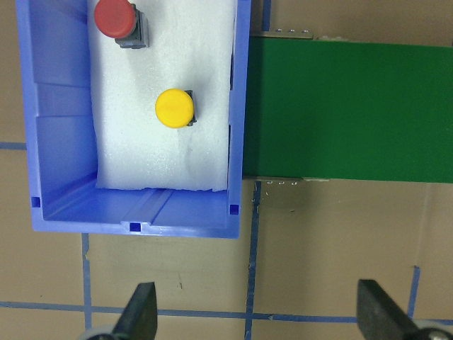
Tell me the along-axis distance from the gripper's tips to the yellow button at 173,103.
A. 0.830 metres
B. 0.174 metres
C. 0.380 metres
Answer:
B
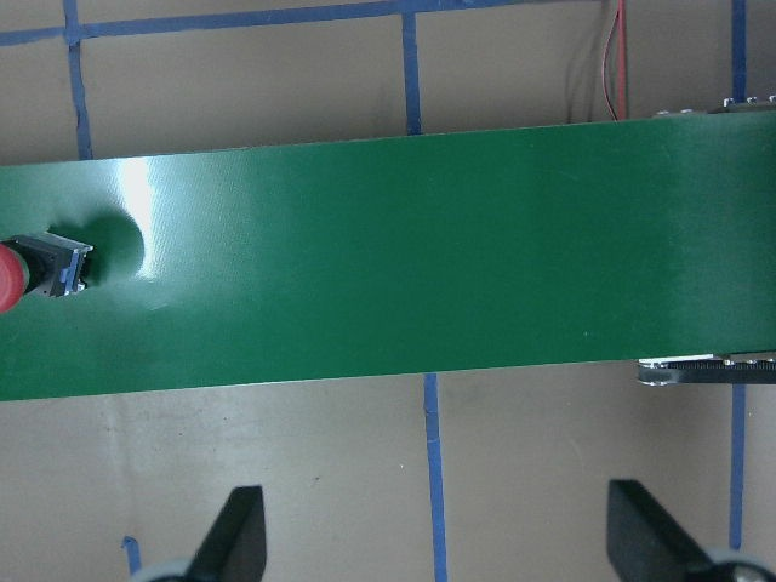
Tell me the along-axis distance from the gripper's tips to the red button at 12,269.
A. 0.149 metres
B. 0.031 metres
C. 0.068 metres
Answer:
A
